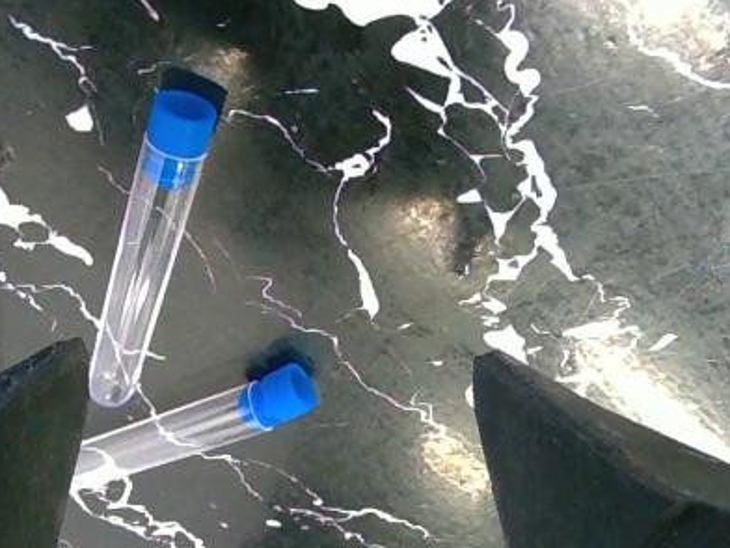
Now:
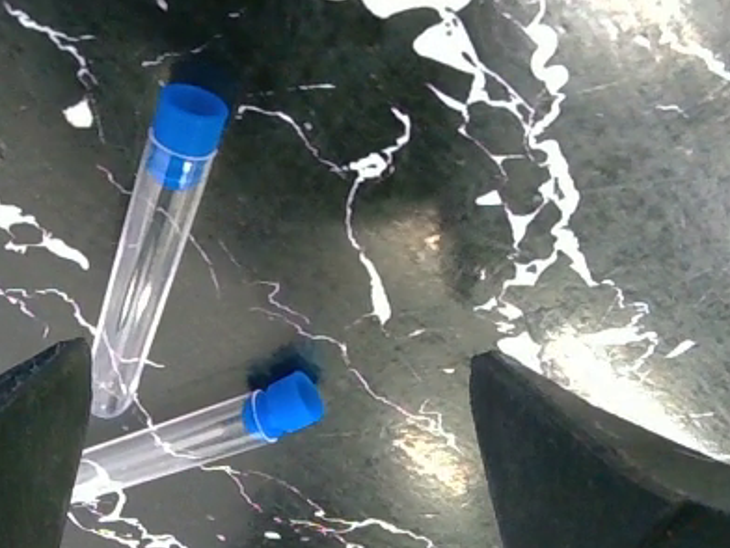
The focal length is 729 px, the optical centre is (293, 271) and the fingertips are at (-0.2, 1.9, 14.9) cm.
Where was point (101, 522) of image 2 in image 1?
[109, 509]
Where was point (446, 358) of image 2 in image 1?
[434, 351]
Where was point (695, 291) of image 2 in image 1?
[674, 286]
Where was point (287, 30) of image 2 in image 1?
[272, 39]
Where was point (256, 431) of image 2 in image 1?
[252, 420]
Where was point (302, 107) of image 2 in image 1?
[288, 110]
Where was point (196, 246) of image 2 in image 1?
[191, 243]
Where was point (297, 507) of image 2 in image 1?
[296, 496]
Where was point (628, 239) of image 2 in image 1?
[606, 235]
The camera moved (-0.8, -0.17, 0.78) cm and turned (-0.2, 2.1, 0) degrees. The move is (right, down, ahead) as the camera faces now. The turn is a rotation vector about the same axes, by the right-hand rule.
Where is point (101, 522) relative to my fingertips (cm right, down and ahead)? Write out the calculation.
Match in image 1: (109, 509)
Lens distortion: small
Without the rotation = (109, 509) rotated by (0.2, -2.1, 0) degrees = (81, 509)
Disparity in x = 81 - 101 = -20 px
Pixels from centre = 81 - 293 = -212 px
Depth = (focal length * move right - pixels from centre * move ahead) / disparity = (729 * (-0.8) - (-212) * 0.78) / (-20) = (-583.2 - (-165.36)) / (-20) = -417.84 / (-20) = 20.9 cm
Right of the camera = (x - centre x) * depth / focal length = (101 - 293) * 20.9 / 729 = -5.5 cm
Down from the camera = (y - centre y) * depth / focal length = (522 - 271) * 20.9 / 729 = 7.2 cm
From the fingertips = (right, down, depth) - fingertips = (-5.5, 7.2, 20.9) - (-0.2, 1.9, 14.9) = (-5.3, 5.3, 6.0) cm
Between the fingers? no
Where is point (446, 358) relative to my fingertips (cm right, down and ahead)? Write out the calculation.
Match in image 1: (434, 351)
Lens distortion: small
Without the rotation = (434, 351) rotated by (0.2, -2.1, 0) degrees = (406, 348)
Disparity in x = 406 - 446 = -40 px
Pixels from centre = 406 - 293 = 113 px
Depth = (focal length * move right - pixels from centre * move ahead) / disparity = (729 * (-0.8) - 113 * 0.78) / (-40) = (-583.2 - 88.14) / (-40) = -671.34 / (-40) = 16.8 cm
Right of the camera = (x - centre x) * depth / focal length = (446 - 293) * 16.8 / 729 = 3.5 cm
Down from the camera = (y - centre y) * depth / focal length = (358 - 271) * 16.8 / 729 = 2.0 cm
From the fingertips = (right, down, depth) - fingertips = (3.5, 2.0, 16.8) - (-0.2, 1.9, 14.9) = (3.7, 0.1, 1.9) cm
Between the fingers? maybe
